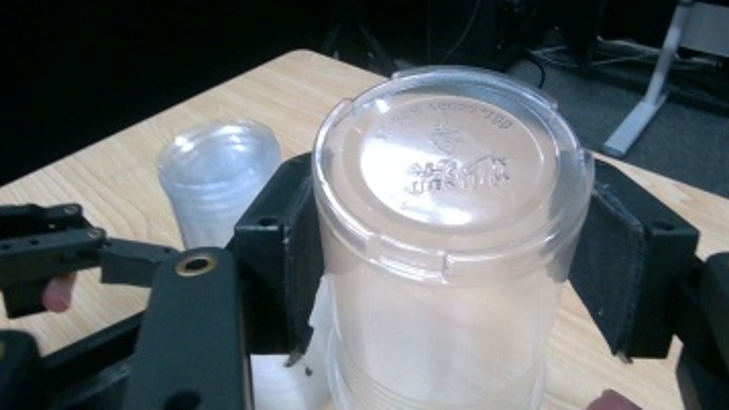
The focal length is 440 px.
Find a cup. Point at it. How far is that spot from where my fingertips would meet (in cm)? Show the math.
Where the fingertips would meet: pixel (433, 190), depth ≈ 11.2 cm
Cup: pixel (216, 162), depth ≈ 18.2 cm
Ahead = object depth − fingertip depth = 18.2 − 11.2 = 7.0 cm
Right of the fingertips ≈ -8.4 cm
Down from the fingertips ≈ -0.8 cm
Total distance = √(ahead² + right² + down²) = √(7.0² + (-8.4)² + (-0.8)²) = 11.0 cm
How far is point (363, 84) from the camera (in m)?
0.607
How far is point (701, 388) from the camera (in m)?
0.062
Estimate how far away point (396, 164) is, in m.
0.076
